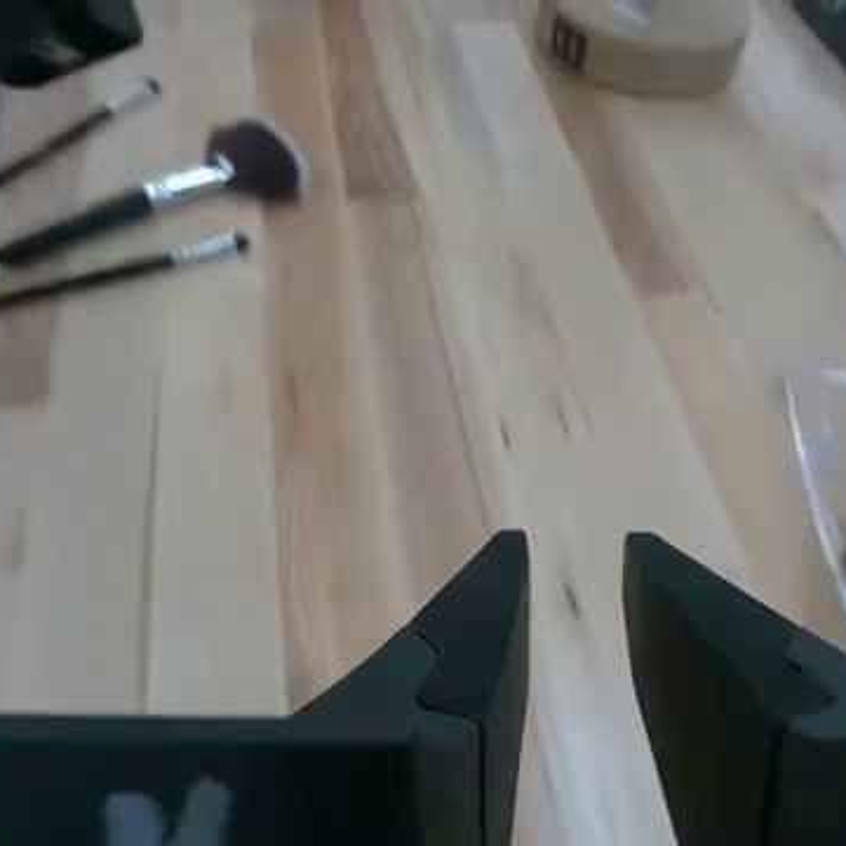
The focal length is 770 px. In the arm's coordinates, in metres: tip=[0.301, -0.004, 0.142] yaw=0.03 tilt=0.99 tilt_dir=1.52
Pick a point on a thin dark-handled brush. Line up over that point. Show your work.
Thin dark-handled brush: pixel (222, 247)
Where the gripper would land: (475, 786)
Gap right in the image ~ -0.127 m
Gap up in the image ~ 0.234 m
Image right, in the arm's axes = (cos(yaw), sin(yaw)) = (cos(0.03), sin(0.03)) = (1.000, 0.030)
Image up, in the arm's axes = (-sin(yaw), cos(yaw)) = (-0.030, 1.000)
Move = gap right * image right + gap up * image up = -0.127 * (1.000, 0.030) + 0.234 * (-0.030, 1.000) = (-0.134, 0.230) m
New position = tip + move = (0.301, -0.004) + (-0.134, 0.230) = (0.167, 0.226) m
Length of the move = sqrt((-0.134)**2 + 0.230**2) = 0.266 m
Already lined up (within 0.02 m)? 0.266 >= 0.02, so no
